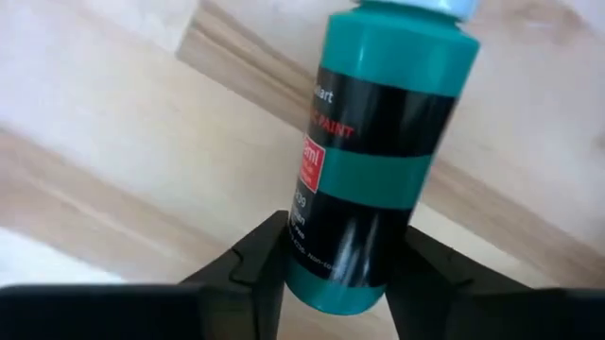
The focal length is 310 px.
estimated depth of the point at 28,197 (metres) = 0.11
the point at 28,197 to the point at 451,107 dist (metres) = 0.14
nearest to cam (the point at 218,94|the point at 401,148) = point at 401,148
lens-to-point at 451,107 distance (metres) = 0.07
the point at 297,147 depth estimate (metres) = 0.12
